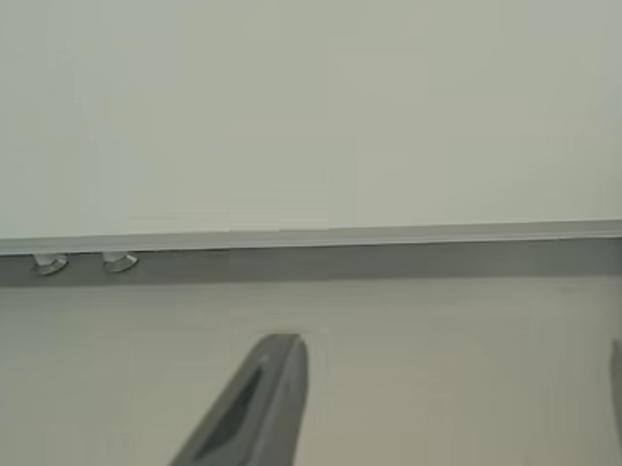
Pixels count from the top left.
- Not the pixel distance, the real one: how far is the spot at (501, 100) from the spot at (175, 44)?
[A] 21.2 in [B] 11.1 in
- [B] 11.1 in
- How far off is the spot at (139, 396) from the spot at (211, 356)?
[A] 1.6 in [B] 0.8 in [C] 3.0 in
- [C] 3.0 in
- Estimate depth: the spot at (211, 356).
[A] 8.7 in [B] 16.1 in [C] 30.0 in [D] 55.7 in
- [C] 30.0 in
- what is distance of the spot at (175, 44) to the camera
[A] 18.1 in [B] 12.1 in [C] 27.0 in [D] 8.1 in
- [C] 27.0 in
